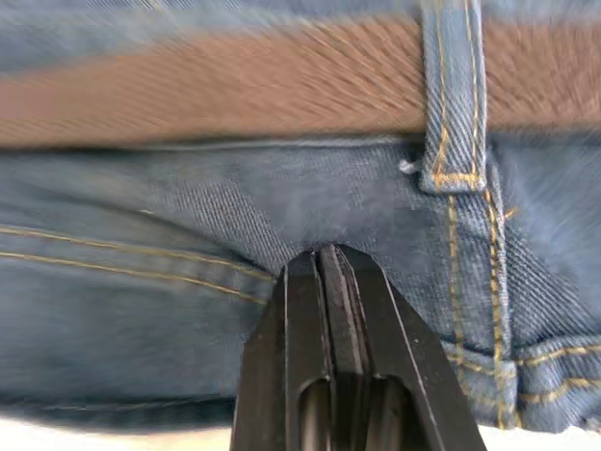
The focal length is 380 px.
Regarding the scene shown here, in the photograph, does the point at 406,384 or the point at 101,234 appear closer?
the point at 406,384

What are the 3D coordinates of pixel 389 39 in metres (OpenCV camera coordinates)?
(0.020, -0.041, 0.083)

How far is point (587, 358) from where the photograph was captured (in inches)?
3.16

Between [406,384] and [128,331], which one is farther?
[128,331]

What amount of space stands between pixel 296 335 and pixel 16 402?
9.4 centimetres

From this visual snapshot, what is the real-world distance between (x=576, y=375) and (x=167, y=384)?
3.98 inches

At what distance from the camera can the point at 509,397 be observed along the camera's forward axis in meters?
0.084

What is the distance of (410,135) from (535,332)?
0.174ft

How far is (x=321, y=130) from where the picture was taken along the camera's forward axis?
0.089 meters

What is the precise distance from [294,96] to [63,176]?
71mm

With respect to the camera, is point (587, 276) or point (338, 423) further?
point (587, 276)

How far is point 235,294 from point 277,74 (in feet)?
0.187

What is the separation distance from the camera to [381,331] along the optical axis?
0.215ft

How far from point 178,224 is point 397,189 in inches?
2.28

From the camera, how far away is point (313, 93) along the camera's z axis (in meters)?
0.088

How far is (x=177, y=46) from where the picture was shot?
92 millimetres

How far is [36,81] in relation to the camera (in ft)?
0.334

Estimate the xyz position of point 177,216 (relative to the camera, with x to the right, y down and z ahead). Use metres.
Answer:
(-0.033, -0.002, 0.101)

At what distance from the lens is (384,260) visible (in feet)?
0.315

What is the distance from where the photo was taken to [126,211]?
0.108m

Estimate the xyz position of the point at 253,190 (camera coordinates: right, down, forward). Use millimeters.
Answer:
(-12, -9, 98)
